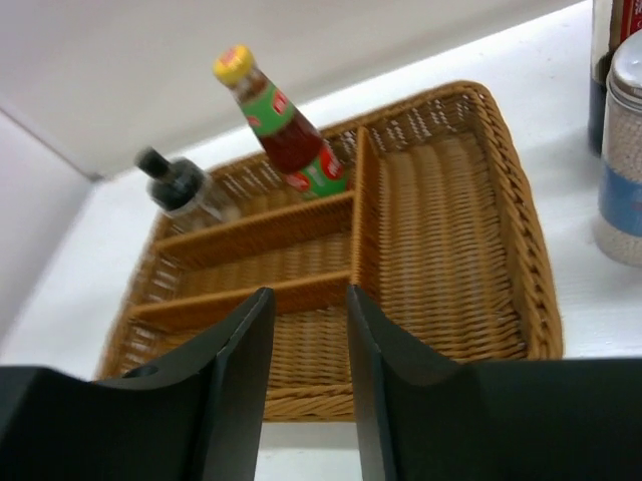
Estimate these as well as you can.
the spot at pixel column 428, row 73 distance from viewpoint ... 50 cm
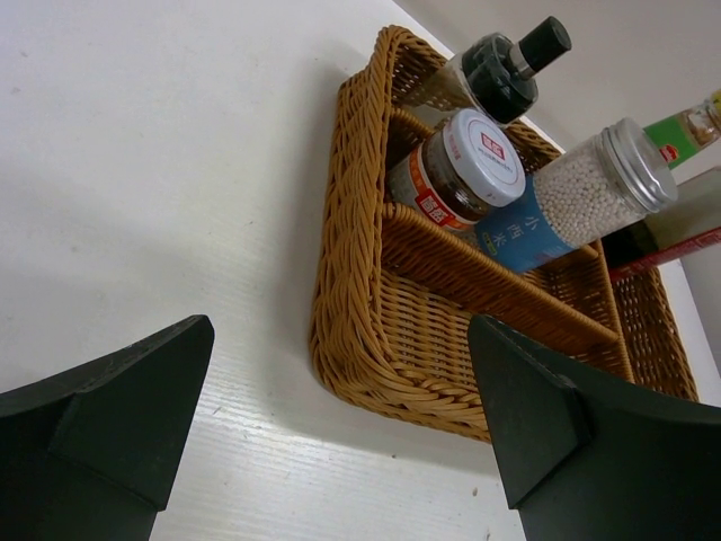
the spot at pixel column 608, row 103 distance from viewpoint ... 61 cm
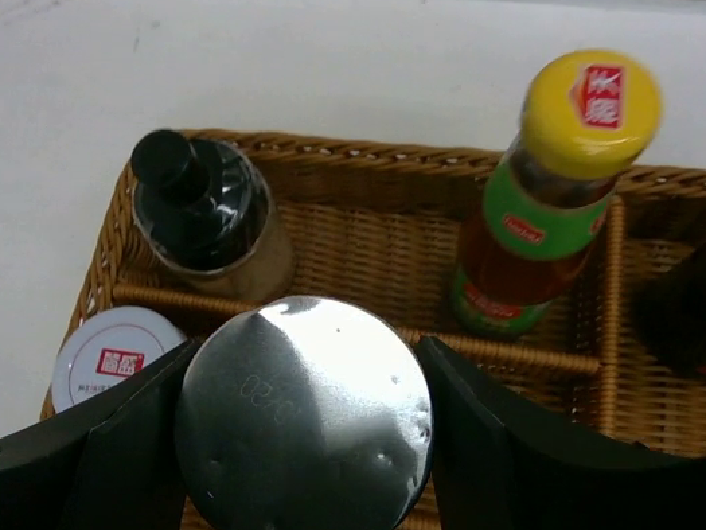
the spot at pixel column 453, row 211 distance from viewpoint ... 33 cm
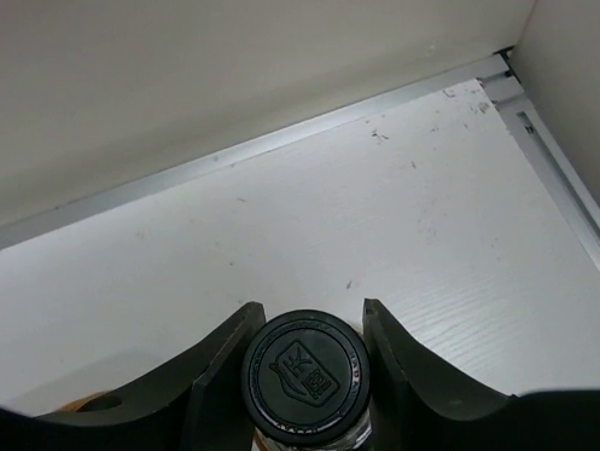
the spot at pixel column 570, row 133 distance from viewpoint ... 43 cm
